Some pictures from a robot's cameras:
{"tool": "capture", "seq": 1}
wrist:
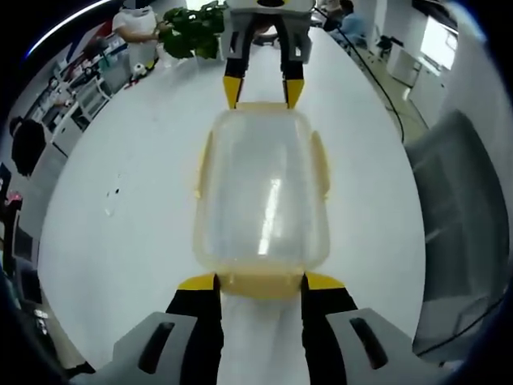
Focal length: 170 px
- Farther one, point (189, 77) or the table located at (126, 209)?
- Looks like point (189, 77).
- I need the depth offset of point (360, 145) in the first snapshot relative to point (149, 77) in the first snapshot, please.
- My estimate is -0.287 meters.
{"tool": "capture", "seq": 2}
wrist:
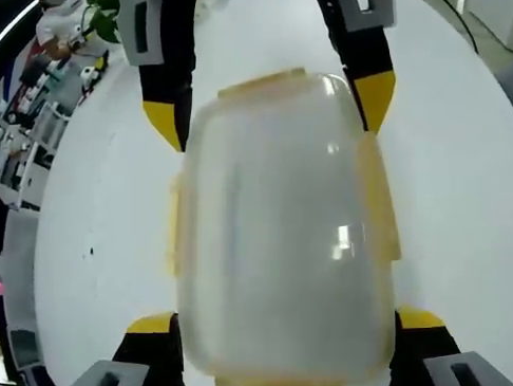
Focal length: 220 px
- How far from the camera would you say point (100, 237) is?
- 0.263 meters.
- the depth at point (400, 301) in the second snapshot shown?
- About 0.118 meters from the camera.
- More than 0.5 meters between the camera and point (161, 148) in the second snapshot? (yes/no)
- No.
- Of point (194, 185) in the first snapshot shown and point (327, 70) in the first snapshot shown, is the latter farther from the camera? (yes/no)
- Yes.
